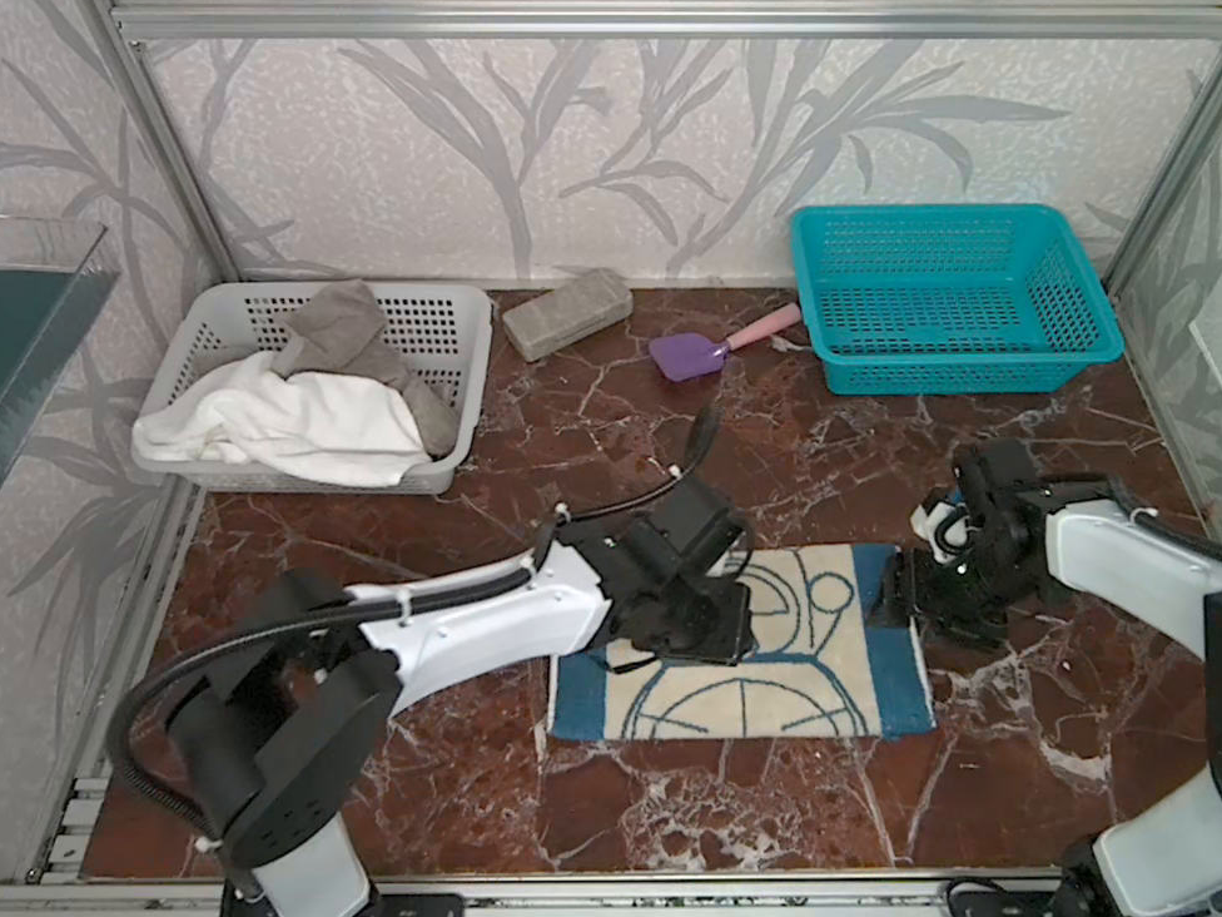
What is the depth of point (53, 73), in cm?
91.3
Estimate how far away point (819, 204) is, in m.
1.204
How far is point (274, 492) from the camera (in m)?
1.030
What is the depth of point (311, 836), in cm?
49.3
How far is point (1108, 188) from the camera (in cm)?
118.2
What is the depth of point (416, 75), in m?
1.046
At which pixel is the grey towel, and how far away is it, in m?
(338, 326), 1.066 m
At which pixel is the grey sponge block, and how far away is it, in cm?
(595, 300), 119.1 cm
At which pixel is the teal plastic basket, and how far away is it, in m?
(897, 297), 1.234 m
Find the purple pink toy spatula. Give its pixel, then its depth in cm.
(680, 356), 118.0 cm
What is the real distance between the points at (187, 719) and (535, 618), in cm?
19.6
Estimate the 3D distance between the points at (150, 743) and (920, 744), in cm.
72.4
